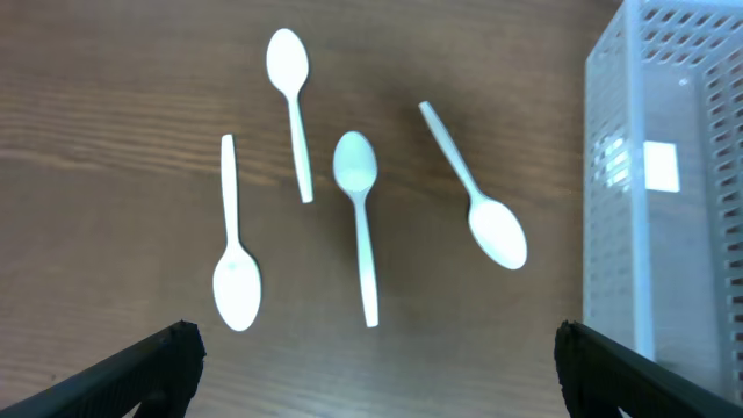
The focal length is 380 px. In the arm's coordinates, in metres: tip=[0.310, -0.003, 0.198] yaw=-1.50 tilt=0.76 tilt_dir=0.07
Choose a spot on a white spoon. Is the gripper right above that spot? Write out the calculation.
White spoon: at (236, 272)
Going straight down, the gripper lands at: (372, 332)
Gap right in the image: about -0.111 m
Gap up in the image: about 0.045 m
Image right, in the arm's axes = (cos(yaw), sin(yaw)) = (cos(-1.50), sin(-1.50)) = (0.071, -0.997)
Image up, in the arm's axes = (-sin(yaw), cos(yaw)) = (0.997, 0.071)
Move = gap right * image right + gap up * image up = -0.111 * (0.071, -0.997) + 0.045 * (0.997, 0.071) = (0.037, 0.114) m
Goal = tip + move = (0.310, -0.003) + (0.037, 0.114) = (0.347, 0.111) m
Length of the move = sqrt(0.037^2 + 0.114^2) = 0.120 m
Lined up (within 0.02 m)? 0.120 >= 0.02, so no
